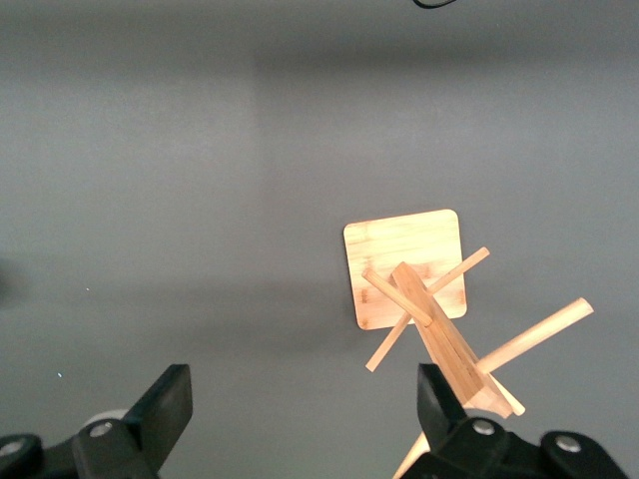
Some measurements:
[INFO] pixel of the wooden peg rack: (429,300)
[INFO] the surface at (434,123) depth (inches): 20.9
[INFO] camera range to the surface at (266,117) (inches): 21.2
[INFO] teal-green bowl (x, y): Not in frame.
